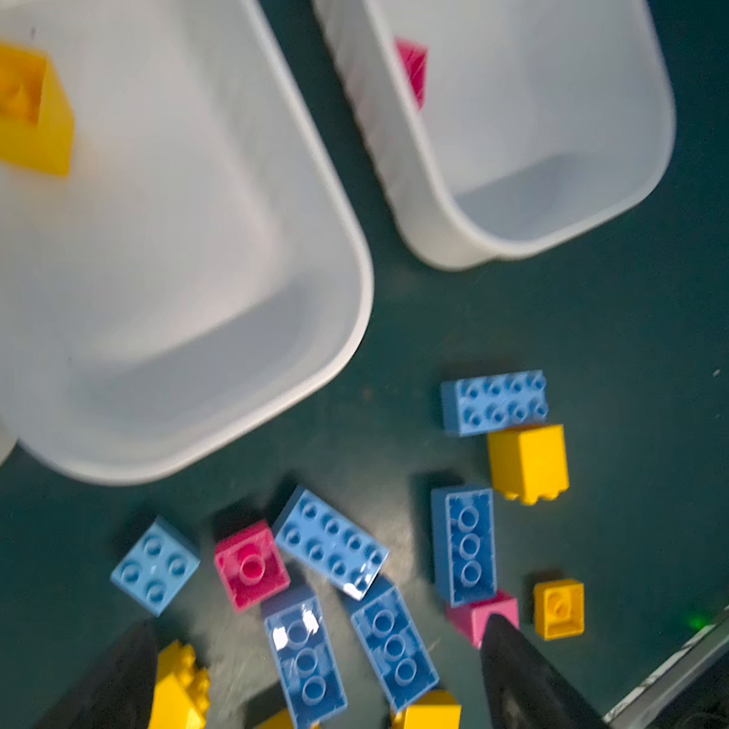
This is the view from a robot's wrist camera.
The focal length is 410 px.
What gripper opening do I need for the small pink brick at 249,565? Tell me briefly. Roughly 0.033 m.
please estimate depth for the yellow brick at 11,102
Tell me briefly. Looks like 0.171 m.
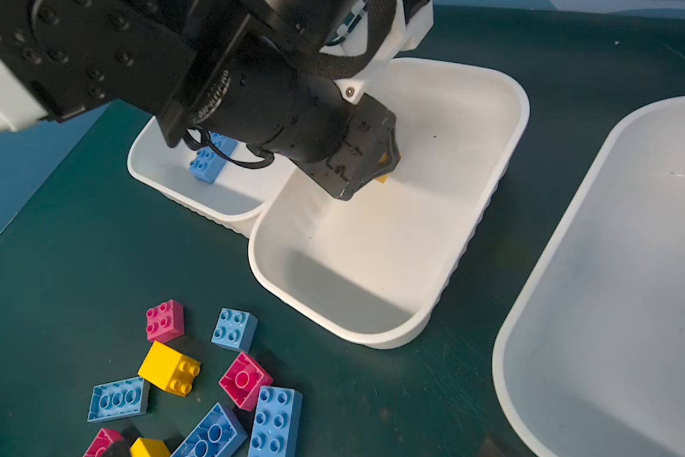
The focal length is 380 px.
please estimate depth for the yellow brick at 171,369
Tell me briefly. Looks like 0.348 m.
